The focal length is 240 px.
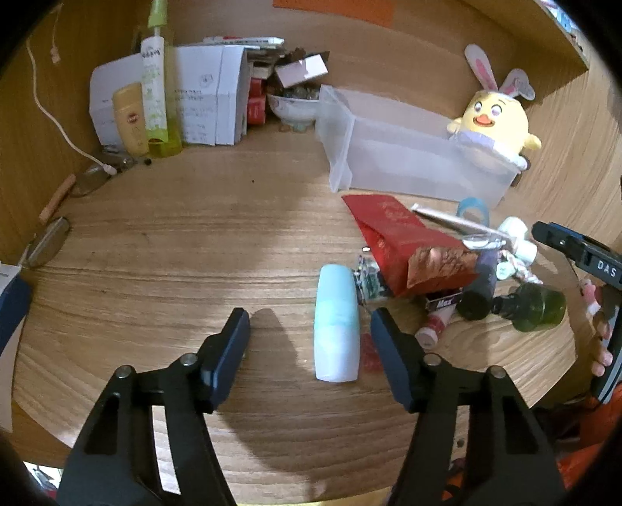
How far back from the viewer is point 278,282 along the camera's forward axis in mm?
151

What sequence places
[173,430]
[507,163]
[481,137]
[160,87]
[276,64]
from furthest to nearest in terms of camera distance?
[481,137]
[276,64]
[507,163]
[160,87]
[173,430]

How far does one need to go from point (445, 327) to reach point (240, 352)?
0.12 metres

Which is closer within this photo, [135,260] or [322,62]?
[135,260]

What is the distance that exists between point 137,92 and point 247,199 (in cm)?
20.4

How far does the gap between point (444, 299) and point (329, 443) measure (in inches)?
4.21

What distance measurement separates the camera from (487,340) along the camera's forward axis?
134 mm

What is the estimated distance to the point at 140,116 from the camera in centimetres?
20.0

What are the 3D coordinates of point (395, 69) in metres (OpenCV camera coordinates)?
(0.161, -0.344, 0.333)

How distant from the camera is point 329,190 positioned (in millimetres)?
230

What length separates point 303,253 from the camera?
0.557ft

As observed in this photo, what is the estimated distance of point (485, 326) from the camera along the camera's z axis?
14.2 centimetres

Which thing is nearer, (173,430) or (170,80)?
(173,430)

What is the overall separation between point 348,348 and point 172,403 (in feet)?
0.28

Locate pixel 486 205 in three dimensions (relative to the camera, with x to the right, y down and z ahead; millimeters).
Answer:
(247, -65, 265)

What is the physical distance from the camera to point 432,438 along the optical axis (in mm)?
41

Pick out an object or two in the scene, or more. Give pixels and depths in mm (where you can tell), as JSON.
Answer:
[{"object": "dark green bottle", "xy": [536, 307]}, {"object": "red packet", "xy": [400, 241], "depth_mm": 129}, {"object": "white cable", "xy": [69, 142]}, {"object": "clear plastic bin", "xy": [408, 164]}, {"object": "pale blue tube", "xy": [336, 327], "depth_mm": 116}, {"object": "bowl", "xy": [295, 109], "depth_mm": 301}]

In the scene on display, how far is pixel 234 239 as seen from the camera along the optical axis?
170 mm
